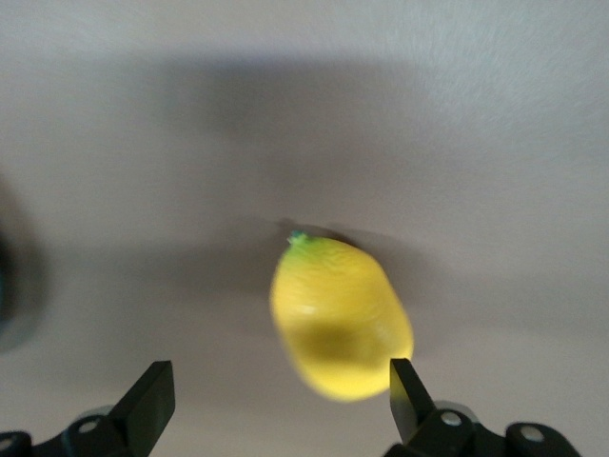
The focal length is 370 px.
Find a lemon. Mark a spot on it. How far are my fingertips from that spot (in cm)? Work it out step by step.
Where the fingertips would meet: at (282, 364), depth ≈ 16.4 cm
Lemon: at (341, 321), depth ≈ 17.7 cm
Forward = object depth - fingertip depth = 17.7 - 16.4 = 1.3 cm
Right of the fingertips ≈ 2.7 cm
Down from the fingertips ≈ -1.6 cm
Straight-line distance = √(forward² + right² + down²) = √(1.3² + 2.7² + (-1.6)²) = 3.4 cm
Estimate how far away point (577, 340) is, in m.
0.219
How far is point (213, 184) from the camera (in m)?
0.215
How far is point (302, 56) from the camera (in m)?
0.182
